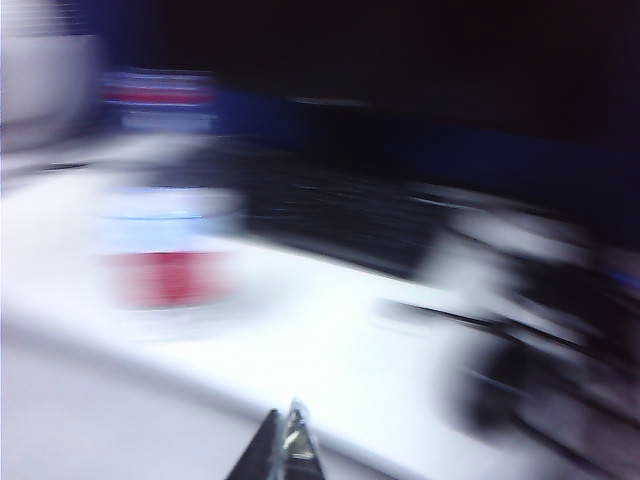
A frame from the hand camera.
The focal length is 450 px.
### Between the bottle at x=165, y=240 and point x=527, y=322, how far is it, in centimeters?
About 33.0 centimeters.

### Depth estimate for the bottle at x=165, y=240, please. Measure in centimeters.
About 35.6 centimeters.

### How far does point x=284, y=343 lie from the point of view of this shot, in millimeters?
About 399 millimeters.

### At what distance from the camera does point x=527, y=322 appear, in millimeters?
About 425 millimeters.

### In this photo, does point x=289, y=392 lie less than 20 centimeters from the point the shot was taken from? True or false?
False.

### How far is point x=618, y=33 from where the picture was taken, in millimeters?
About 396 millimeters.

